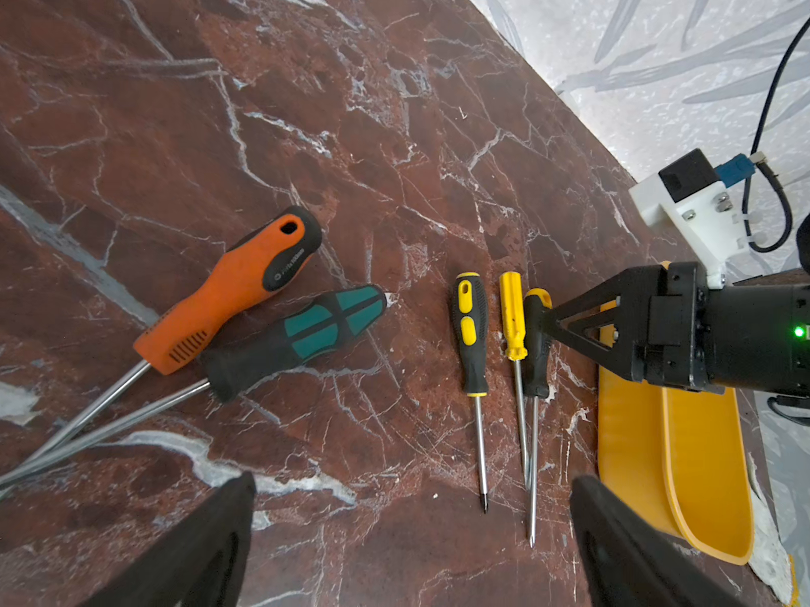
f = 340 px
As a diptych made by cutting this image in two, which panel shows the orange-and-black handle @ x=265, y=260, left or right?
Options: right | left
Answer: left
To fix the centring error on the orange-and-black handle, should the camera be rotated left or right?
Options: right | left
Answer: left
